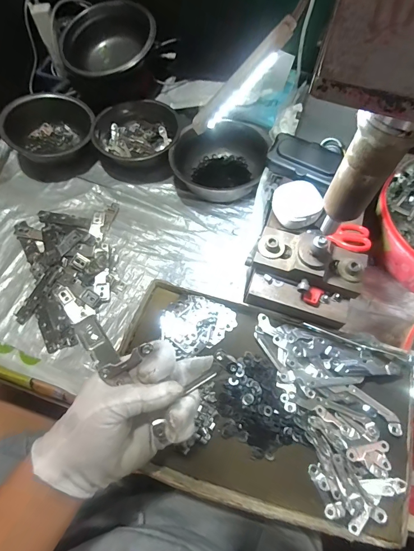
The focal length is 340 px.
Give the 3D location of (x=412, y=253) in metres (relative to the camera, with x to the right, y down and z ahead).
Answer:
(0.282, -0.030, 0.461)

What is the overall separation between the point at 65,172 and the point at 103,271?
0.21 meters

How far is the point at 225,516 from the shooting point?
1.408ft

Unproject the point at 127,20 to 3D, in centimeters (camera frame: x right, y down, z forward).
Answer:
(-13.8, -44.2, 58.1)

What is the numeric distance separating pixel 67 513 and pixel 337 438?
252 millimetres

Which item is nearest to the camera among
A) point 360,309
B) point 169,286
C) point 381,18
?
point 381,18

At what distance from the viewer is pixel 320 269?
358 millimetres

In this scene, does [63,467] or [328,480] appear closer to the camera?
[63,467]

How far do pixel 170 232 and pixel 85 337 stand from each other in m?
0.29

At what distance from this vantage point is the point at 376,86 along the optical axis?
0.15m

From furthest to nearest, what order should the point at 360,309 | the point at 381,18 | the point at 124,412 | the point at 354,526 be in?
the point at 360,309 → the point at 354,526 → the point at 124,412 → the point at 381,18

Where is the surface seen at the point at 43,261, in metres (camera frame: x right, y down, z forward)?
(-0.242, -0.021, 0.496)

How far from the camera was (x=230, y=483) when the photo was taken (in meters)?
0.33

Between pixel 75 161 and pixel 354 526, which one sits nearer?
pixel 354 526

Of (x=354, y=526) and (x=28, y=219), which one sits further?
(x=28, y=219)

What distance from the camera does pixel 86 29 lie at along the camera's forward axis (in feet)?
1.90

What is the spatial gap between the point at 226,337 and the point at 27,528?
24.0cm

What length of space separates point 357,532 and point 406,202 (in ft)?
1.54

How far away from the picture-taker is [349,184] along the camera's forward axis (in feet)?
0.83

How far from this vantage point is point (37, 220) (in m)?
0.54

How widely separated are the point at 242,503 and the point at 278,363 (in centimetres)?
13.7

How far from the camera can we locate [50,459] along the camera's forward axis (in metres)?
0.26

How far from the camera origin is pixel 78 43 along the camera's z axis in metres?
0.59
